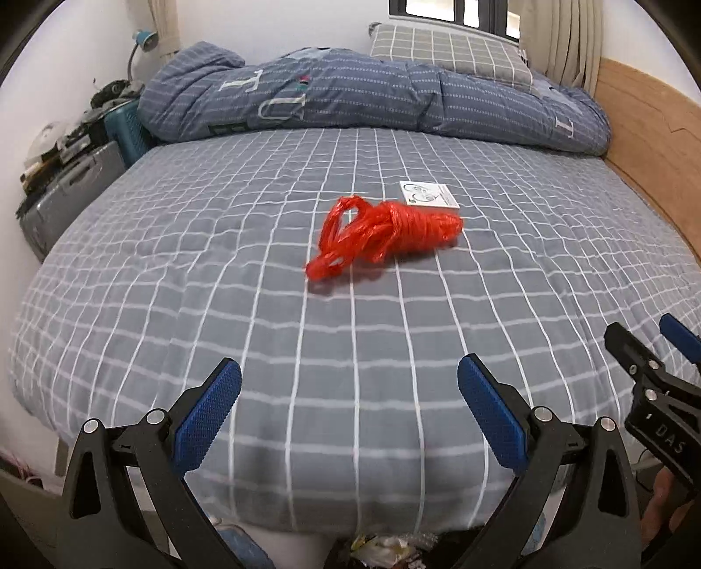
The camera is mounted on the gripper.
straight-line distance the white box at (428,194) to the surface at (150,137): 109.3 cm
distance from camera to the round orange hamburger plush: No round orange hamburger plush in view
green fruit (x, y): Not in frame
